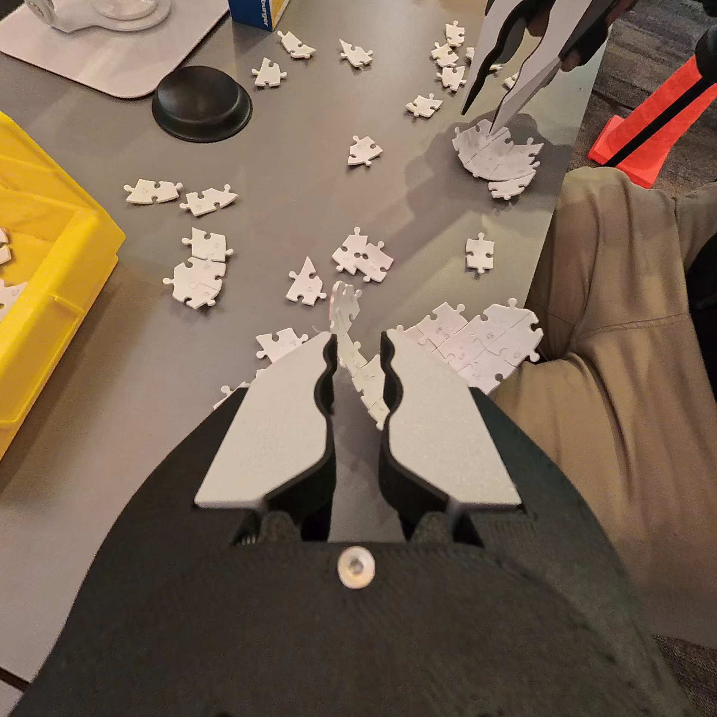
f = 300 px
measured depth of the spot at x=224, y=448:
7.4 cm
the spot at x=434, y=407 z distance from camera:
8.6 cm
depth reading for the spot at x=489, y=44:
25.9 cm
